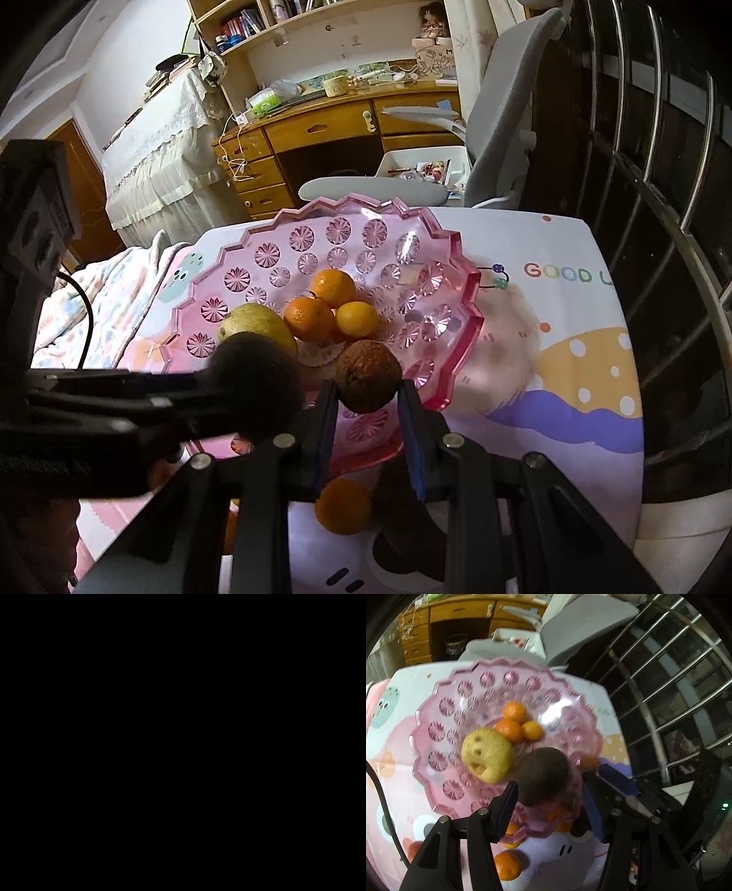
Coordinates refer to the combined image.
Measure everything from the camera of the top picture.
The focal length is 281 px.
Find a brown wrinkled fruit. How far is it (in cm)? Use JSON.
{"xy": [368, 375], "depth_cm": 11.4}
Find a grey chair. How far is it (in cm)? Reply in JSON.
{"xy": [499, 114], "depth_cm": 27.8}
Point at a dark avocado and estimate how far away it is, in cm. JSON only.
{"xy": [256, 384], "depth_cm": 10.8}
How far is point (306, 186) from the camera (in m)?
0.42
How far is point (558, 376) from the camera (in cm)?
18.5
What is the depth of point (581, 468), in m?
0.14
